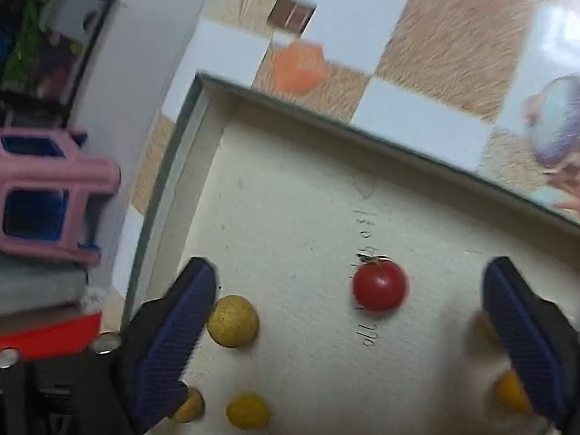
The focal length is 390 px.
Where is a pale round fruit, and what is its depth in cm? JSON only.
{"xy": [233, 325], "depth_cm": 16.6}
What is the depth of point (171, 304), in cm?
8.3
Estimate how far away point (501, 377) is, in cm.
13.9
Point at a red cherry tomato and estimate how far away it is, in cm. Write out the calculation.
Position in the image: (377, 286)
Edges: (352, 285), (407, 285)
Span in pixels = 407 - 352 = 55 px
Physical span ≈ 2.2 cm
Distance from the camera = focal length · physical span / span in pixels = 390 · 2.2 / 55 = 15.6 cm
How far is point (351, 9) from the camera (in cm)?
19.0
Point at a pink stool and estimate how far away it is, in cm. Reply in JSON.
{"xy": [36, 177], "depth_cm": 84.6}
